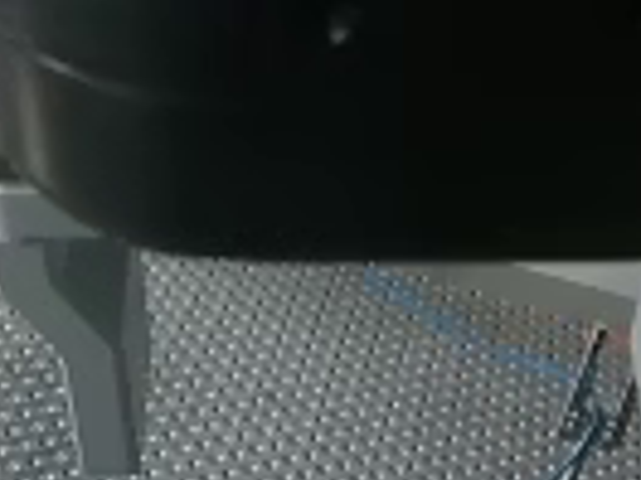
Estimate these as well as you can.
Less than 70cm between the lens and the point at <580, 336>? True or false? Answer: False
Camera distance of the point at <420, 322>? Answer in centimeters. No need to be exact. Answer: It's roughly 101cm from the lens.
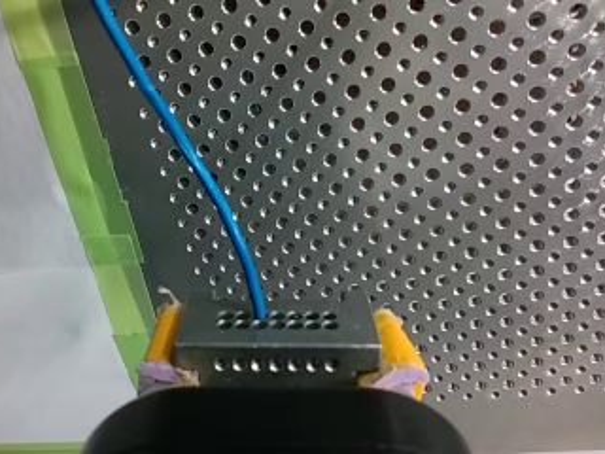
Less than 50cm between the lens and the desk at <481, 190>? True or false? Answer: True
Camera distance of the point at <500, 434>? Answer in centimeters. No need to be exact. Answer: It's roughly 46cm from the lens.
